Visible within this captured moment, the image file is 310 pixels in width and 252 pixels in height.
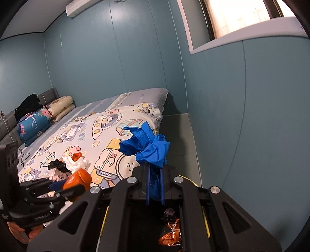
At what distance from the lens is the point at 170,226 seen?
1.104ft

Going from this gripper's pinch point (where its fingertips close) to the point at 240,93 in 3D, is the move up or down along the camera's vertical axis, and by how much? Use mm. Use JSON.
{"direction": "up", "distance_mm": 108}

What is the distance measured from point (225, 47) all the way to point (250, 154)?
253mm

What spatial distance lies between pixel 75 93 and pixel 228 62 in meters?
2.427

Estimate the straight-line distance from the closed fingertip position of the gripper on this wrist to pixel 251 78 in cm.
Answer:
20.9

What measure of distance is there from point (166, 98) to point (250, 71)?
1.620m

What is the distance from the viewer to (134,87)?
1.713 meters

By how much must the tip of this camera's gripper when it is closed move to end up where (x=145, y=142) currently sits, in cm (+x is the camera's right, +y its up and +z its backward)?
(-1.1, 1.8, -0.4)

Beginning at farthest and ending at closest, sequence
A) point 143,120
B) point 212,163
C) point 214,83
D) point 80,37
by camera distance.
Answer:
point 80,37
point 143,120
point 212,163
point 214,83

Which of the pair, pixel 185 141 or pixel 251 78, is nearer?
pixel 251 78

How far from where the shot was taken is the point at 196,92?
32.02 inches

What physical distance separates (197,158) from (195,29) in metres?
1.045

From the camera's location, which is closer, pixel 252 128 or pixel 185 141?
pixel 252 128

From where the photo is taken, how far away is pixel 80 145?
0.610m

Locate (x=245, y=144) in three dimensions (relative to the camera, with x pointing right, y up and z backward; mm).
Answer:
(195, -40, -203)

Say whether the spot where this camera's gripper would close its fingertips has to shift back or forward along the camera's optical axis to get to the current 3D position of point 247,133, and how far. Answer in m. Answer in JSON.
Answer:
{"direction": "forward", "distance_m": 0.062}

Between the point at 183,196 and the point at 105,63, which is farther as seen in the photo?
the point at 105,63

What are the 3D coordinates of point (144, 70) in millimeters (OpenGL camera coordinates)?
(-153, 788, -1560)

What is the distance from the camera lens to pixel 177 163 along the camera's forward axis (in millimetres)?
1012

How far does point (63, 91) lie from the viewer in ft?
6.141

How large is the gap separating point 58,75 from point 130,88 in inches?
67.13

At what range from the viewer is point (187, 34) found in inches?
24.41

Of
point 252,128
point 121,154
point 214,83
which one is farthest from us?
point 121,154

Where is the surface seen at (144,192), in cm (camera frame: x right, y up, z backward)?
(-0.7, -4.4, -7.0)

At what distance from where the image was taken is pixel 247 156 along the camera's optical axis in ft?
0.620

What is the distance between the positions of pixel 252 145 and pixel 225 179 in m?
0.208

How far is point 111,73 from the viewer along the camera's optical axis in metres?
1.630
